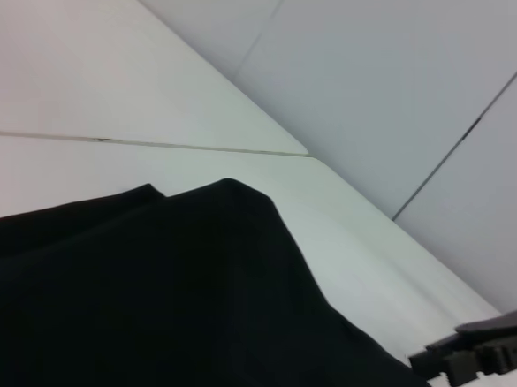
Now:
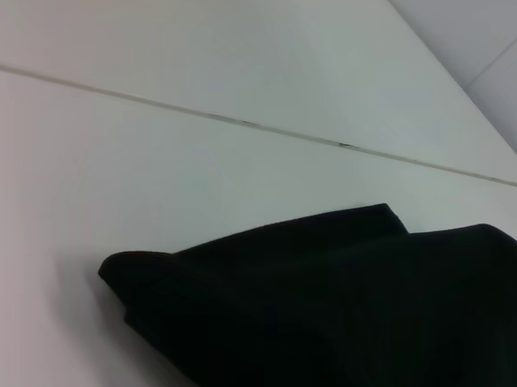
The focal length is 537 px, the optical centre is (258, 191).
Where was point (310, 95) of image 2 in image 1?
[60, 99]
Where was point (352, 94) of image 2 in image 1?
[109, 93]
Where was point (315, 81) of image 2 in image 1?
[66, 85]
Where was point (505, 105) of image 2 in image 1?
[266, 89]
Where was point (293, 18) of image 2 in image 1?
[36, 30]
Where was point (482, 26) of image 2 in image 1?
[233, 22]
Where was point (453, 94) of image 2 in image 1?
[219, 85]
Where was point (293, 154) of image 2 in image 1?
[43, 153]
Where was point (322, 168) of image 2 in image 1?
[78, 162]
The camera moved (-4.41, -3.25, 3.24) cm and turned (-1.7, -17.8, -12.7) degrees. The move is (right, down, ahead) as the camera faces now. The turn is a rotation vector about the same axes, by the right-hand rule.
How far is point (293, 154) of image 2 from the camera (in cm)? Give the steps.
Same point in image 1: (43, 153)
Lens distortion: small
With the camera's turn undone = (43, 153) rotated by (1.7, 17.8, 12.7) degrees = (233, 114)
Shift in x = 233 - 293 = -60 px
Pixels from centre = 233 - 258 = -25 px
Depth = (focal length * move right - pixels from centre * move ahead) / shift = (537 * (-4.41) - (-25) * 3.24) / (-60) = (-2368.17 - (-81)) / (-60) = -2287.17 / (-60) = 38.1 cm
